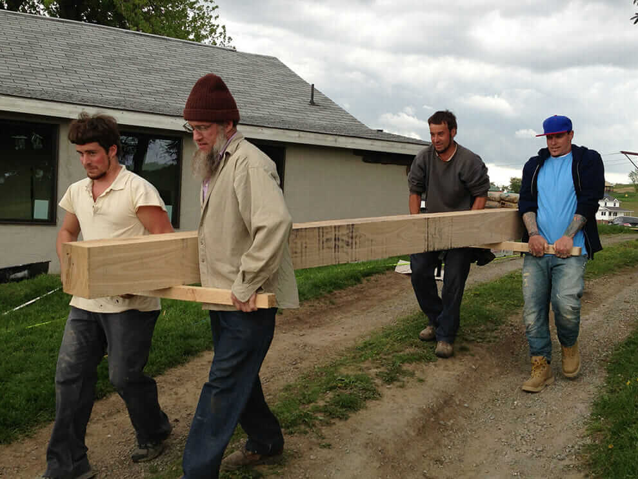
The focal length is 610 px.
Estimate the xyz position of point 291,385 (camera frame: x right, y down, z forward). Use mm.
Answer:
(-222, 1201, 5035)

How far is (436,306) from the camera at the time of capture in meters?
5.81

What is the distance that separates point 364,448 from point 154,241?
192 centimetres

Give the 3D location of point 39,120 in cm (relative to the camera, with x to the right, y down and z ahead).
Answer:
(-480, -205, 1065)

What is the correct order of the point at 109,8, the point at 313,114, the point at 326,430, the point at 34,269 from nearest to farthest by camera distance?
the point at 326,430
the point at 34,269
the point at 313,114
the point at 109,8

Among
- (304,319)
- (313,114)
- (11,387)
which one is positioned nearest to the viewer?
(11,387)

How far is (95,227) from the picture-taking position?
352 centimetres

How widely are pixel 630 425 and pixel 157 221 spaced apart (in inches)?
126

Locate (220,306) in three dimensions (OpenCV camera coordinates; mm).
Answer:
(-489, 337, 3070)

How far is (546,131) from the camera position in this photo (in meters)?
4.81

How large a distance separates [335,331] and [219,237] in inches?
155

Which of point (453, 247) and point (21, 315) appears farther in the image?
point (21, 315)

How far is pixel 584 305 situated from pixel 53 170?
901cm

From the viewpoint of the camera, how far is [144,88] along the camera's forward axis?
12.7 m

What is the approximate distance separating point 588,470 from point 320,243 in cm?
207

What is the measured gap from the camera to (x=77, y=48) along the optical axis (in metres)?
13.7

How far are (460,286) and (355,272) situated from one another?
4242mm

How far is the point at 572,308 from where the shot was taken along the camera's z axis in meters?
4.69

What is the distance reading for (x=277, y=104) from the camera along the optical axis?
14.2 metres

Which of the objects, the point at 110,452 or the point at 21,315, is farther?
the point at 21,315

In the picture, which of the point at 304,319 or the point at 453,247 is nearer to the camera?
the point at 453,247

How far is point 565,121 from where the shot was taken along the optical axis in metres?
4.75

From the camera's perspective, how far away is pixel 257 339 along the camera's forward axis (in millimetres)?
3087
